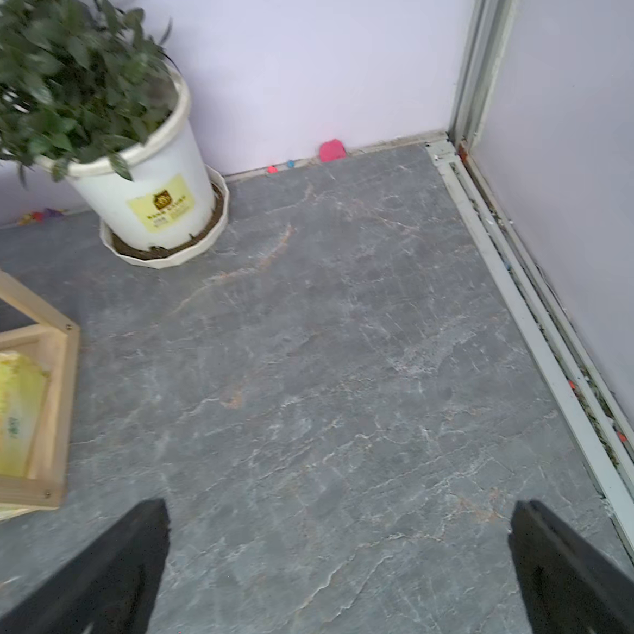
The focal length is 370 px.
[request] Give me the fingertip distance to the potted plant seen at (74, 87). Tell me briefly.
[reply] The gap is 15.2 inches.
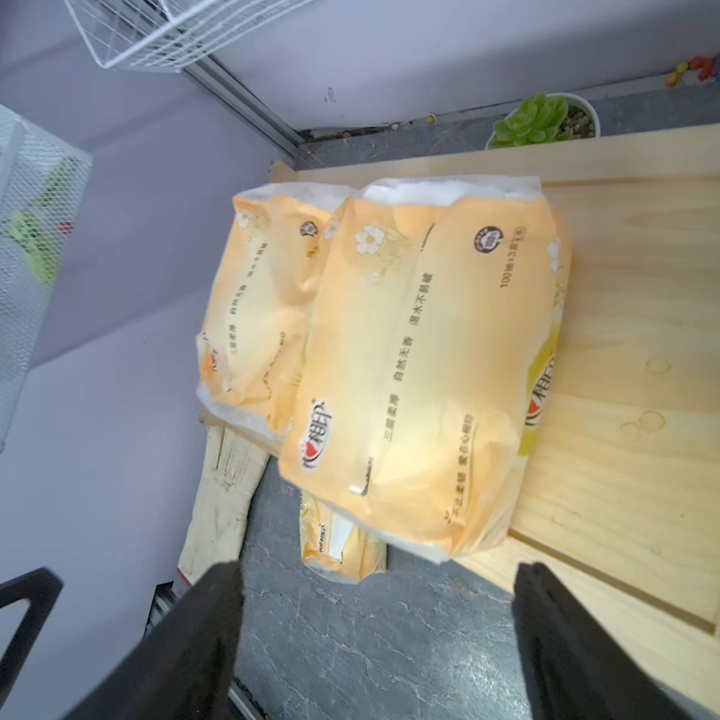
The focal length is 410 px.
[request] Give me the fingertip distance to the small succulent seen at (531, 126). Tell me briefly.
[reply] The gap is 12.8 inches.
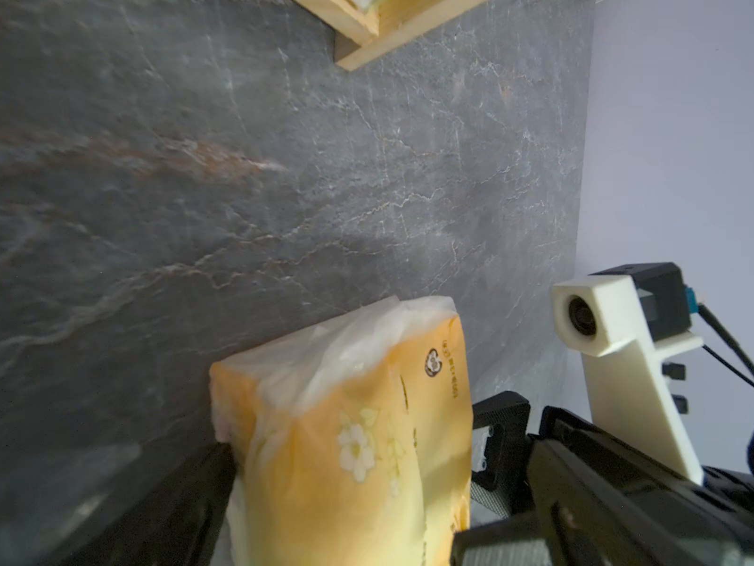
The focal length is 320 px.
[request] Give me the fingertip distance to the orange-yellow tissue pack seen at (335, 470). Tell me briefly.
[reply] The gap is 0.6 inches.
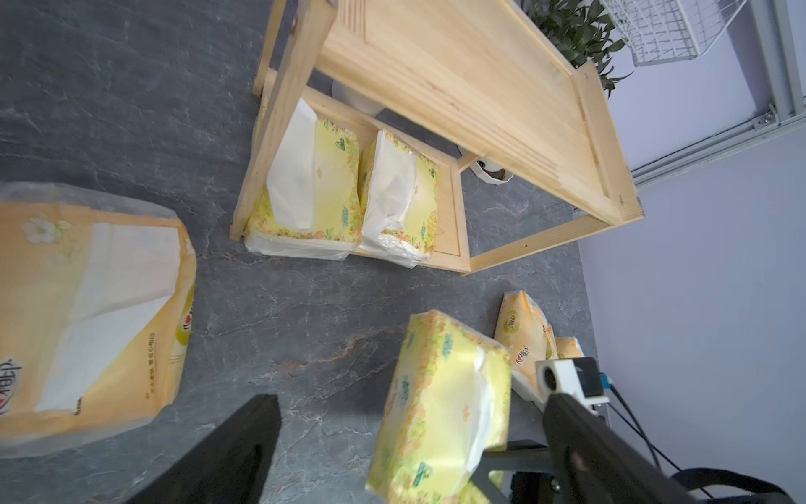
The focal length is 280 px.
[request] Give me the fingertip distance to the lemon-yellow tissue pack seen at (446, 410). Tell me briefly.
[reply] The gap is 5.0 inches.
